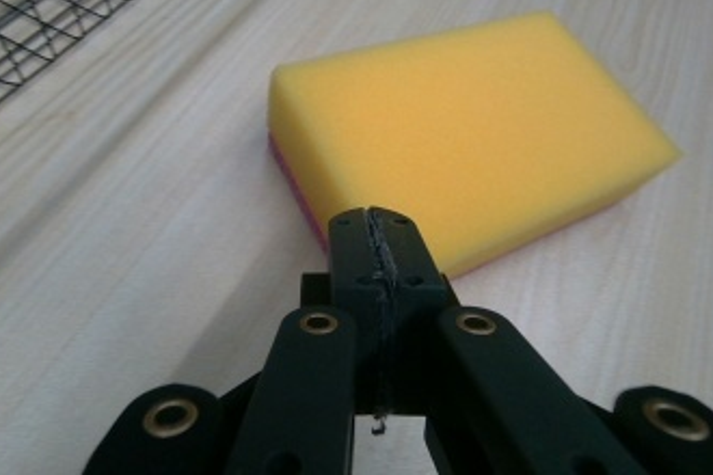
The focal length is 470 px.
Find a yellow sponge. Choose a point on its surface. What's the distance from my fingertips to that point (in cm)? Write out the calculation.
Where the fingertips would meet: at (366, 247), depth ≈ 11.4 cm
Yellow sponge: at (469, 128), depth ≈ 13.8 cm
Ahead = object depth - fingertip depth = 13.8 - 11.4 = 2.4 cm
Right of the fingertips ≈ 3.2 cm
Down from the fingertips ≈ -3.3 cm
Straight-line distance = √(ahead² + right² + down²) = √(2.4² + 3.2² + (-3.3)²) = 5.2 cm
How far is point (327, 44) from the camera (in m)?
0.18
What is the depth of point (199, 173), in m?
0.15
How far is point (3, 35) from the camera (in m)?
0.16
